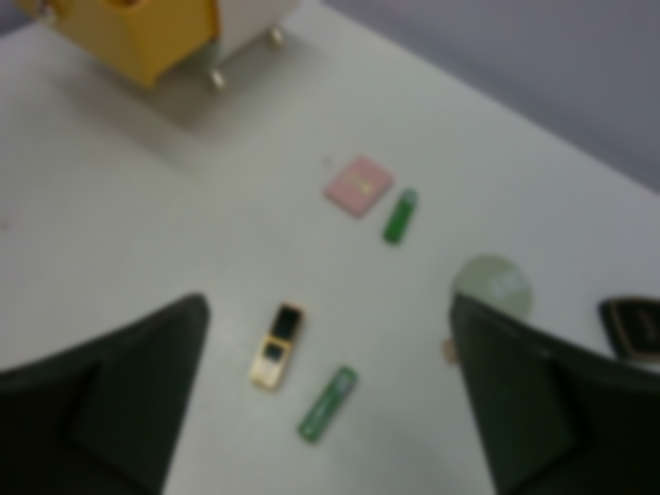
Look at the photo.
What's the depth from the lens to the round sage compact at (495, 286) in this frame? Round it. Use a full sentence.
From where the picture was taken, the round sage compact at (495, 286) is about 40 cm away.
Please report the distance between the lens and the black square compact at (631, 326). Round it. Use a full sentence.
The distance between the lens and the black square compact at (631, 326) is 40 cm.
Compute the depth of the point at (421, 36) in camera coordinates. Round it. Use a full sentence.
The camera's distance to the point at (421, 36) comes out to 63 cm.
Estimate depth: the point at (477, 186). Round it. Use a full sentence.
The point at (477, 186) has a depth from the camera of 50 cm.
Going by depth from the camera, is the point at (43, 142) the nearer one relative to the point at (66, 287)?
No.
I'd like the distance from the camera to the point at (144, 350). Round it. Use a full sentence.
The z-distance from the camera to the point at (144, 350) is 10 cm.
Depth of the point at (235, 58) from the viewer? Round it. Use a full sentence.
The camera depth at the point at (235, 58) is 58 cm.
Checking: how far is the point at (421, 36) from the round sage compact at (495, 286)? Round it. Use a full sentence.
Going straight from the point at (421, 36) to the round sage compact at (495, 286) covers 43 cm.
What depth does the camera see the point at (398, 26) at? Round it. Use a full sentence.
The point at (398, 26) is at a depth of 64 cm.
